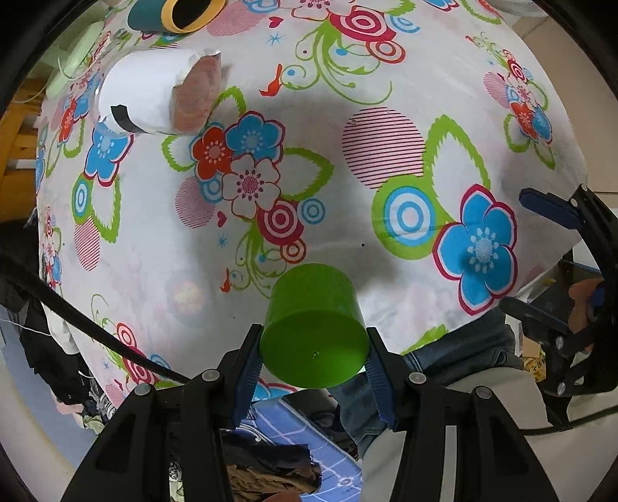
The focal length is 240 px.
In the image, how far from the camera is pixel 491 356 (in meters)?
0.265

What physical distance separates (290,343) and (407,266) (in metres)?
0.096

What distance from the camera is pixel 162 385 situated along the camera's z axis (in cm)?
18.9

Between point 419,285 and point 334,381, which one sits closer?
point 334,381

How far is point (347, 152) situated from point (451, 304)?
5.11 inches

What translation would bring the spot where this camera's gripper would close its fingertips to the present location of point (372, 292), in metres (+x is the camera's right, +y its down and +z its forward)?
(0.042, -0.019, 0.025)

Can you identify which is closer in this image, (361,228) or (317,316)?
(317,316)

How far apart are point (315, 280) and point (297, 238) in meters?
0.046

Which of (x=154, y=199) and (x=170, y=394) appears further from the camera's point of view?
(x=154, y=199)

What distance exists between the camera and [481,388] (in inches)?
2.48

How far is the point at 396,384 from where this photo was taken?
7.5cm

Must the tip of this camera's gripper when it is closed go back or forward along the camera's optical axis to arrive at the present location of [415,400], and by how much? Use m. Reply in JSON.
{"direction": "back", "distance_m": 0.063}

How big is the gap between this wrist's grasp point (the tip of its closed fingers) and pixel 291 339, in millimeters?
35

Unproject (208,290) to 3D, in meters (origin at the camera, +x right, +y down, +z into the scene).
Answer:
(-0.076, 0.016, 0.163)

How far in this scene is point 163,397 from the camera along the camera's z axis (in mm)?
65

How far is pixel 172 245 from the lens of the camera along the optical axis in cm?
15.9

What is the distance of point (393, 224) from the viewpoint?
14.6cm

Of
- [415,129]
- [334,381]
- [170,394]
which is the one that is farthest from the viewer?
[415,129]

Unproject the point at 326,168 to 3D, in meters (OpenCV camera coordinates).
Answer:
(0.010, -0.064, 0.141)

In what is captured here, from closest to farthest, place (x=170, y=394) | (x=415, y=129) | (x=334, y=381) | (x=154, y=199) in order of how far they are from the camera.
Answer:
(x=170, y=394) → (x=334, y=381) → (x=415, y=129) → (x=154, y=199)

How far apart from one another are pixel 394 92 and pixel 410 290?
0.142 meters

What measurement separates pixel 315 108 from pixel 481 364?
0.376 m

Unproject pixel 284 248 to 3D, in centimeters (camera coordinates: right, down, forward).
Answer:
(-1.8, -1.4, 15.4)

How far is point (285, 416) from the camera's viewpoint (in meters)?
0.574

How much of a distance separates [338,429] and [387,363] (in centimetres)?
109.2

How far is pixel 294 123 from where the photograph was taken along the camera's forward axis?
136mm

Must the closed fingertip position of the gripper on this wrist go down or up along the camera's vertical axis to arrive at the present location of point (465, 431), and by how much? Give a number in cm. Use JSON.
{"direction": "down", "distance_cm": 2.1}
